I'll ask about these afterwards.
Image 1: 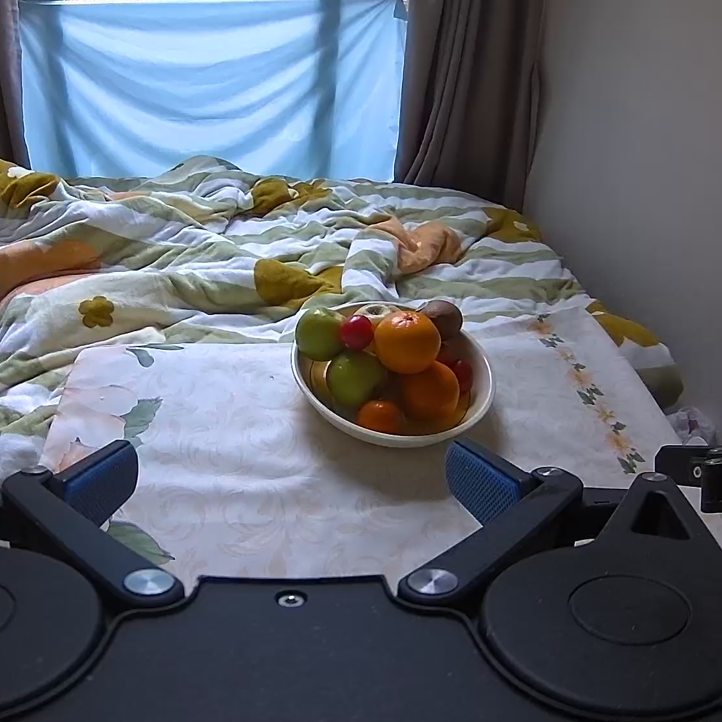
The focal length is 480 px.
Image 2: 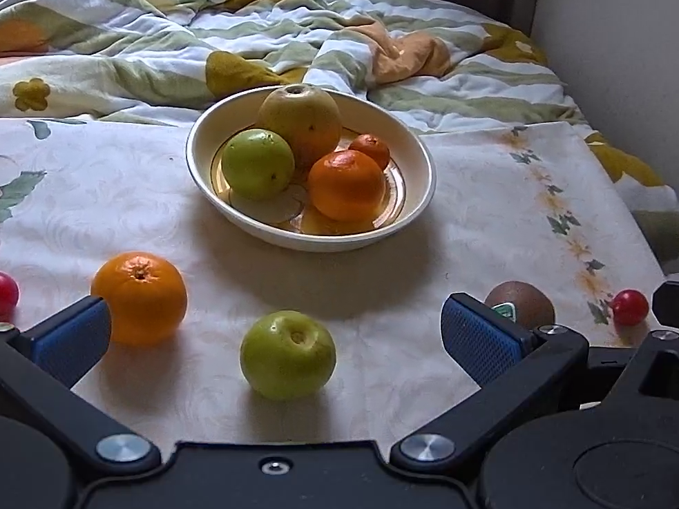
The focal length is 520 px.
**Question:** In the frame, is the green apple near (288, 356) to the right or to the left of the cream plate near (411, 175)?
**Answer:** left

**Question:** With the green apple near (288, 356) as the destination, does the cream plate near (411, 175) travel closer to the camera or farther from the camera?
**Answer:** closer

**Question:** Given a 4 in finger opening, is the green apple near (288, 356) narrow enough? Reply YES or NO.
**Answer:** YES

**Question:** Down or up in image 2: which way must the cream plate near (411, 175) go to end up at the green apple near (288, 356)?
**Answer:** down

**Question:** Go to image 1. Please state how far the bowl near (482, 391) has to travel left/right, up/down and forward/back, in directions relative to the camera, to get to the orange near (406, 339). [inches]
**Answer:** left 3.3 in, up 1.9 in and back 1.7 in

